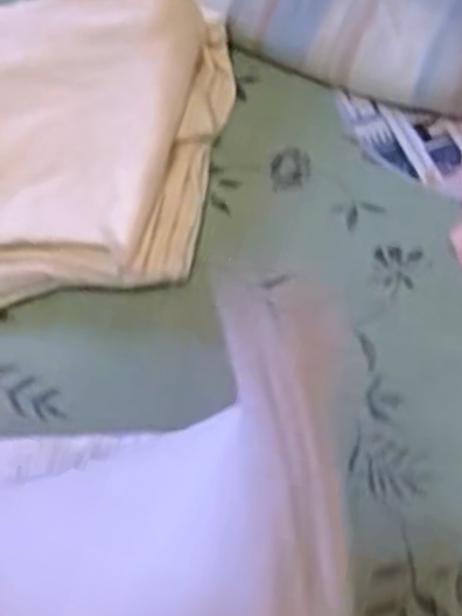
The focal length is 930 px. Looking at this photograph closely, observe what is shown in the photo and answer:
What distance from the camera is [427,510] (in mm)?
587

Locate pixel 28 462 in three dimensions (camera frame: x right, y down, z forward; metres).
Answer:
(-0.118, 0.089, 0.571)

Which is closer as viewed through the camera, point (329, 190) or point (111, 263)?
point (111, 263)

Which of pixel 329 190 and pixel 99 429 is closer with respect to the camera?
pixel 99 429

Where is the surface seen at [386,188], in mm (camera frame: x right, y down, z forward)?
(114, -87, 672)

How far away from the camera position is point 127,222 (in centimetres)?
61.1

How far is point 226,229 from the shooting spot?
675mm

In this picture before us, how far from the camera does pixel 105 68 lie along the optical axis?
2.131 feet

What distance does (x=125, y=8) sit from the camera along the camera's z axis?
64.6 centimetres

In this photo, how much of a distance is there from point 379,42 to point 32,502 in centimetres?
39.6

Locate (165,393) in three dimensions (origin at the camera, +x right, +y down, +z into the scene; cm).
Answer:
(-4.2, 5.4, 62.1)

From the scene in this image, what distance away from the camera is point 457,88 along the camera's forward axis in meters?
0.664

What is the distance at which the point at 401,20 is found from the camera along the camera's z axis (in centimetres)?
67.5

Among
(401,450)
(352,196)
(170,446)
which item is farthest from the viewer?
(352,196)

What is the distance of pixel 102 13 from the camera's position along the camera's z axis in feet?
2.135

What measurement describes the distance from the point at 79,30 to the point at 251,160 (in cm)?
15.5

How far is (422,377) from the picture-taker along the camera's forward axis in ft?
2.026

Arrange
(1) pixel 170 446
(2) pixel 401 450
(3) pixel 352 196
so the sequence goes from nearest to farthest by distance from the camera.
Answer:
1. (1) pixel 170 446
2. (2) pixel 401 450
3. (3) pixel 352 196

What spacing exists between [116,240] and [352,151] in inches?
7.77

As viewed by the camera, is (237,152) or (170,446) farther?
(237,152)

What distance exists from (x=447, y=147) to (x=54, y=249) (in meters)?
0.300

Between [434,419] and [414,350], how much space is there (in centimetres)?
4.7

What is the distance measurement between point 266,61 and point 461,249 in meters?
0.215
